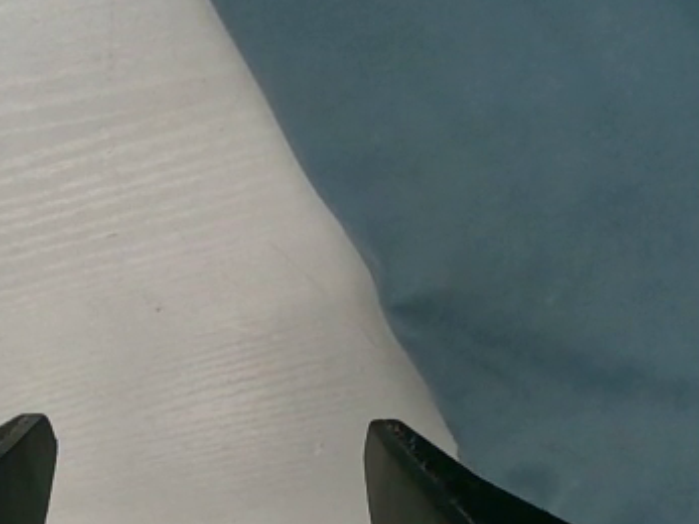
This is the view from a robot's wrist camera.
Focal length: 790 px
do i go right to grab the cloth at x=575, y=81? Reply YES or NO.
YES

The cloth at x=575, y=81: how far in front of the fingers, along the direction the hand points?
117 mm

